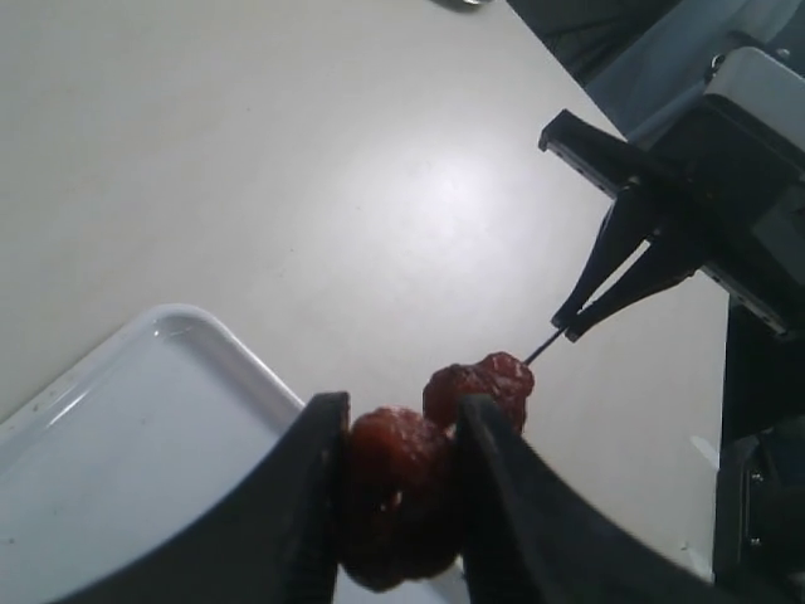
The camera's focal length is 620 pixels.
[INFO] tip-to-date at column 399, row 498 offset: Left 0.2 centimetres, then down 0.0 centimetres, then back 1.6 centimetres
